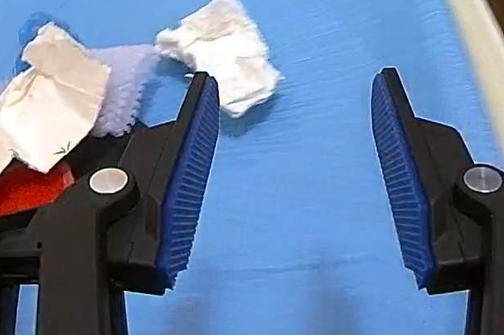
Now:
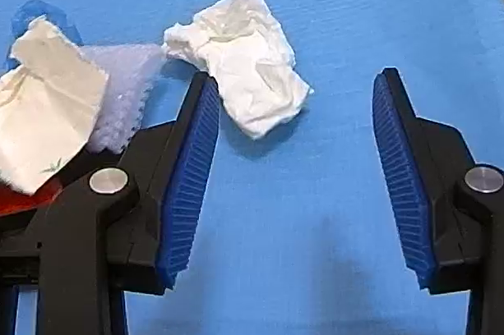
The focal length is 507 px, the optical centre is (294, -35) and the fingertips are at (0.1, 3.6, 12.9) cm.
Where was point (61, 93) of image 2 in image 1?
[68, 87]
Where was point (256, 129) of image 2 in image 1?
[235, 109]
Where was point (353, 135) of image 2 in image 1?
[319, 114]
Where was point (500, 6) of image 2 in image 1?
[441, 3]
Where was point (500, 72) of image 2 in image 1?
[438, 57]
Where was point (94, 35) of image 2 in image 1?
[94, 41]
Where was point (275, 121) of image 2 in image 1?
[251, 102]
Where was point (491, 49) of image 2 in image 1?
[431, 37]
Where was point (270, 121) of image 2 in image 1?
[247, 102]
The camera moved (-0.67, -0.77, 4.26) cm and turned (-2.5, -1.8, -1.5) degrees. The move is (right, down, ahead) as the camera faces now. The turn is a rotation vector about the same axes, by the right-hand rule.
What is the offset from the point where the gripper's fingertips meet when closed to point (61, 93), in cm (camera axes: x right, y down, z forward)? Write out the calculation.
In image 1: (68, 87)
Lens distortion: large, but it mostly cancels out here
Corrected for the turn = (68, 87) rotated by (2.5, 1.8, 1.5) degrees = (86, 57)
Parallax in y = 57 - 93 = -36 px
Pixels from centre = 57 - (-35) = 92 px
Depth = (focal length * move down - pixels from centre * move ahead) / parallax = (507 * (-0.77) - 92 * 4.26) / (-36) = (-390.39 - 391.92) / (-36) = -782.31 / (-36) = 21.7 cm
Right of the camera ≈ -11.1 cm
Down from the camera ≈ 6.1 cm
From the fingertips = (right, down, depth) - fingertips = (-11.1, 6.1, 21.7) - (0.1, 3.6, 12.9) = (-11.2, 2.5, 8.8) cm
Would closing now pinch that exact spot? no
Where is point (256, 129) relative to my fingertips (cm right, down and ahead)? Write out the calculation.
In image 1: (235, 109)
Lens distortion: small
Corrected for the turn = (235, 109) rotated by (2.5, 1.8, 1.5) degrees = (248, 84)
Parallax in y = 84 - 129 = -45 px
Pixels from centre = 84 - (-35) = 119 px
Depth = (focal length * move down - pixels from centre * move ahead) / parallax = (507 * (-0.77) - 119 * 4.26) / (-45) = (-390.39 - 506.94) / (-45) = -897.33 / (-45) = 19.9 cm
Right of the camera ≈ -1.6 cm
Down from the camera ≈ 6.7 cm
From the fingertips = (right, down, depth) - fingertips = (-1.6, 6.7, 19.9) - (0.1, 3.6, 12.9) = (-1.7, 3.1, 7.0) cm
Would closing now pinch that exact spot? no
